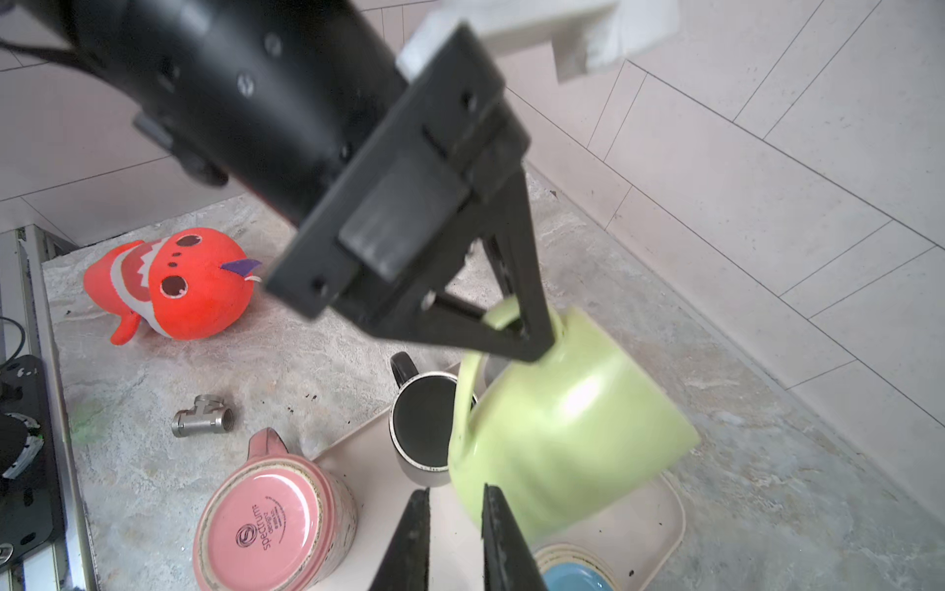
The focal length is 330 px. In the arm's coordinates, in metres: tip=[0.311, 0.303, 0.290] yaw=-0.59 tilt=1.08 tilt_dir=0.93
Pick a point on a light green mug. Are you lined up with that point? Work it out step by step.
Light green mug: pixel (572, 429)
Spot straight below the gripper: (425, 551)
Error right in the picture ≈ 0.054 m
Error up in the picture ≈ 0.031 m
Picture right, in the arm's axes = (cos(yaw), sin(yaw)) = (cos(-0.59), sin(-0.59)) = (0.831, -0.556)
Picture up, in the arm's axes = (-sin(yaw), cos(yaw)) = (0.556, 0.831)
Move = error right × picture right + error up × picture up = 0.054 × (0.831, -0.556) + 0.031 × (0.556, 0.831) = (0.062, -0.004) m
New position = tip + move = (0.311, 0.303) + (0.062, -0.004) = (0.373, 0.299) m
Distance to move = √(0.062² + (-0.004)²) = 0.062 m
Lined up (within 0.02 m)? 0.062 ≥ 0.02, so no
